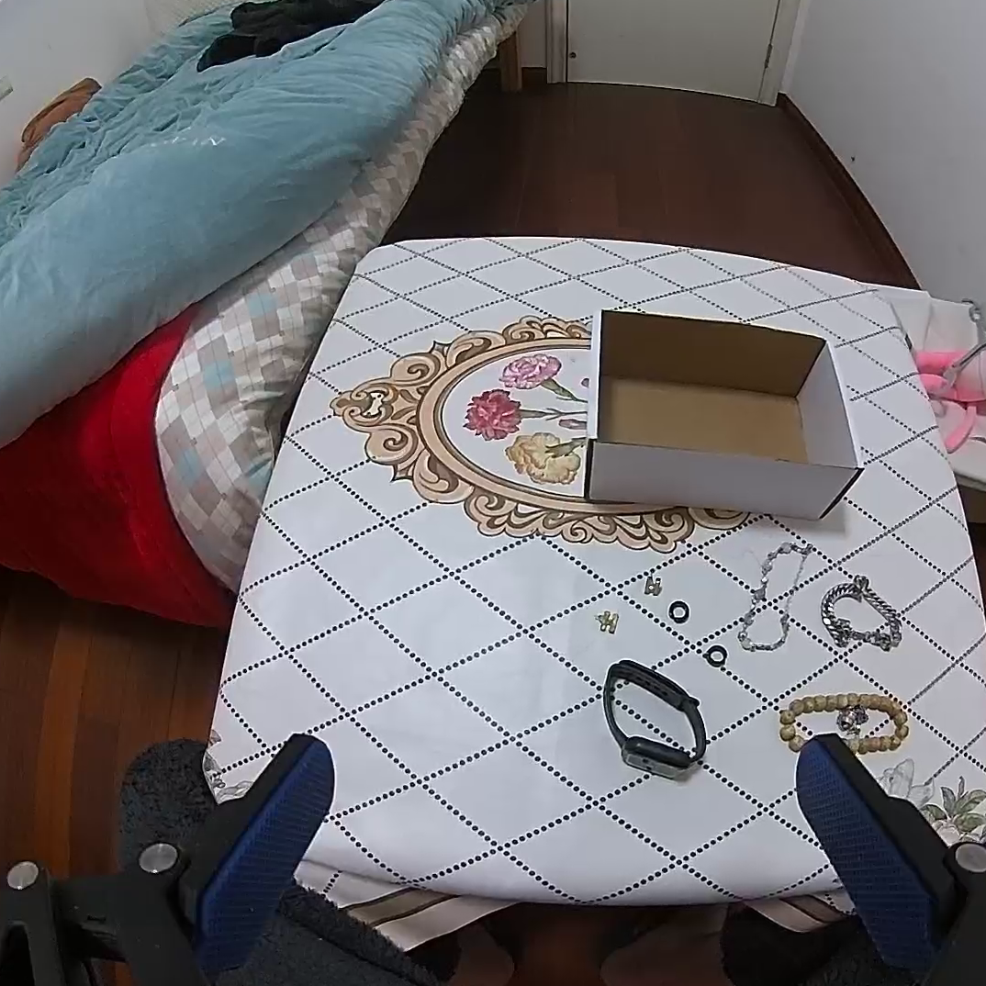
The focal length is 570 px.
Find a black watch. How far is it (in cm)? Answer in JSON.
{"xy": [661, 759], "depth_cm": 29.5}
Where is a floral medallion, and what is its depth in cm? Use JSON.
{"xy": [477, 420], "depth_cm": 41.4}
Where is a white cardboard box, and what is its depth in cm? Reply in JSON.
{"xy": [702, 411], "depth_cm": 41.4}
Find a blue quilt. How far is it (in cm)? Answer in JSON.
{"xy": [182, 175], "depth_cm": 33.8}
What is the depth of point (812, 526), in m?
0.383
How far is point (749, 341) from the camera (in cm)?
37.7
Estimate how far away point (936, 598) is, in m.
0.361
